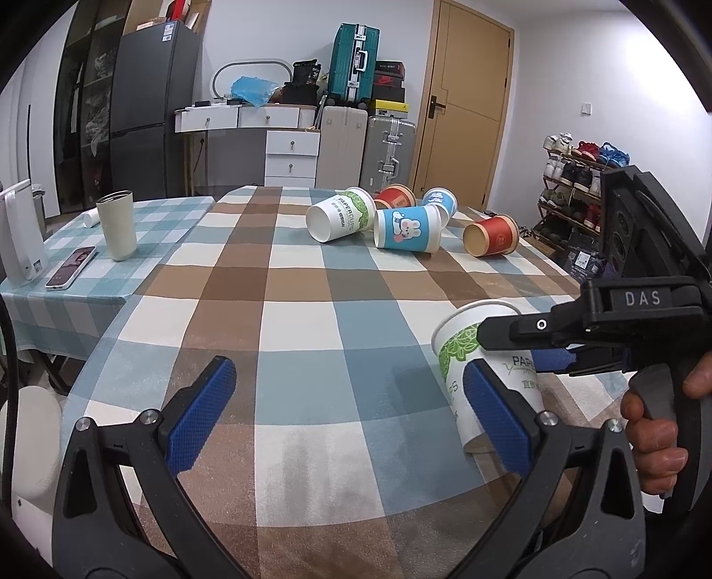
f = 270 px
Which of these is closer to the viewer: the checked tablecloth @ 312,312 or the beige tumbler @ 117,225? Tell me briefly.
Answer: The checked tablecloth is nearer.
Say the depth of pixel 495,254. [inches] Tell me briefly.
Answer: The camera is 17.6 in from pixel 495,254.
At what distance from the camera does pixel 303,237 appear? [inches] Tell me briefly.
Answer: Maybe 15.7 in.
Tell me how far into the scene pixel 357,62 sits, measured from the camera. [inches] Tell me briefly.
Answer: It's 56.0 in away.
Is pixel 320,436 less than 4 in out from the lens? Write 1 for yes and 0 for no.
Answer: 0
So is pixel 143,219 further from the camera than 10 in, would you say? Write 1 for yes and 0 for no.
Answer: 1
